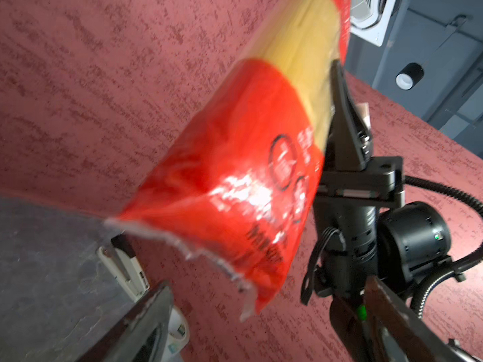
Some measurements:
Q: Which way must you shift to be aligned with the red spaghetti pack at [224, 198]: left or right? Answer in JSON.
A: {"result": "left"}
